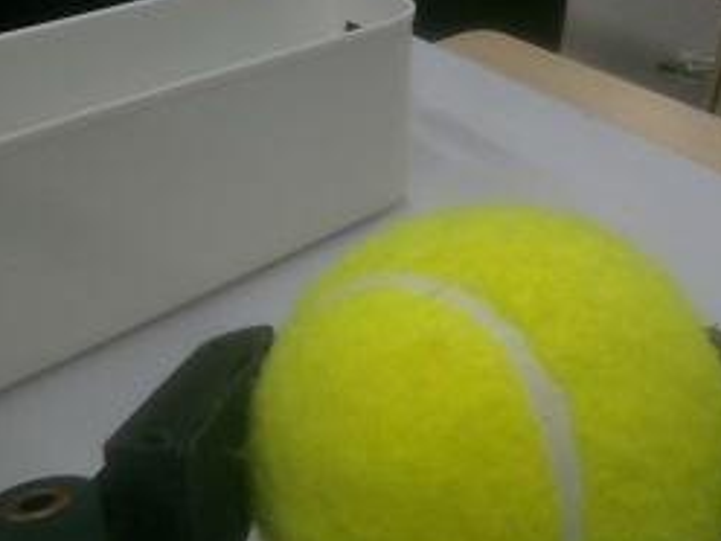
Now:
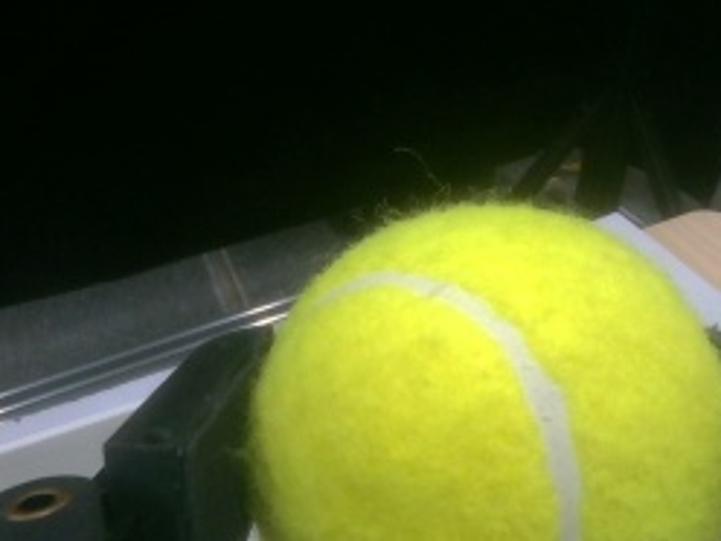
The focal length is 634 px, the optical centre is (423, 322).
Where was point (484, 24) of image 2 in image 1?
out of view
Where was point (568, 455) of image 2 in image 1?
moved
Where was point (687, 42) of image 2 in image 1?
out of view
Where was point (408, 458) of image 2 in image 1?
moved
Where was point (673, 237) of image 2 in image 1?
[449, 46]
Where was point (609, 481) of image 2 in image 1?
moved
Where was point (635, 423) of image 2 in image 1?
moved
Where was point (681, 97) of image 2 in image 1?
[507, 13]
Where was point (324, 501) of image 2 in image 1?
moved
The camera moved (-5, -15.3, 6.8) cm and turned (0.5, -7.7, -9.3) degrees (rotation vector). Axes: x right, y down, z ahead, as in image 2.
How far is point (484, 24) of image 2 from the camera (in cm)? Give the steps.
In image 1: out of view, so can't triangulate
Depth by eye ≈ 116.9 cm
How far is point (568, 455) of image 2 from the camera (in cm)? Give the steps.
In image 1: it moved, so can't triangulate
Depth by eye ≈ 6.8 cm
